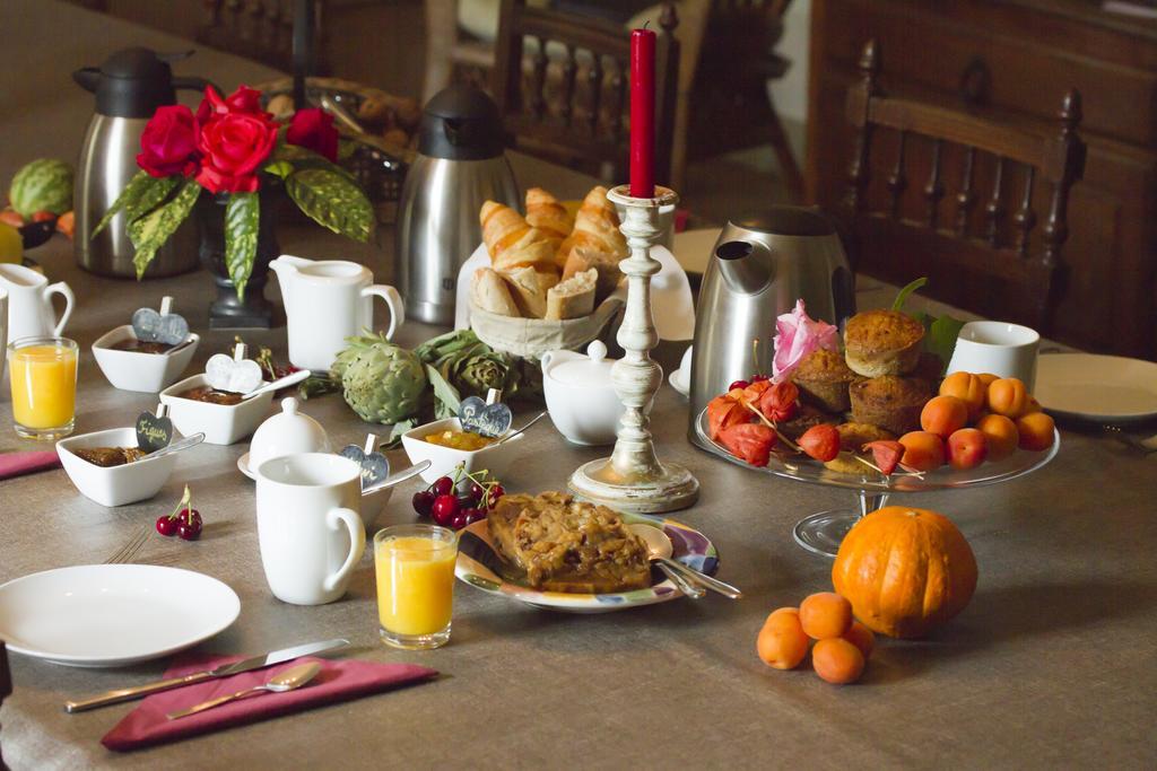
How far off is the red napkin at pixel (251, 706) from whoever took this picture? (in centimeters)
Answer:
around 152.0cm
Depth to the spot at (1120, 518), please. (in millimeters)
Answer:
around 1877mm
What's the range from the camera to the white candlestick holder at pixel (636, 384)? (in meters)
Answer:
around 1.829m
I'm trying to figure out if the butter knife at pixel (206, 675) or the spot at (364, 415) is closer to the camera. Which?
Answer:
the butter knife at pixel (206, 675)
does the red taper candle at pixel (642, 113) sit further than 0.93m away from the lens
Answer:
yes
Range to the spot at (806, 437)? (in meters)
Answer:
around 1.678m
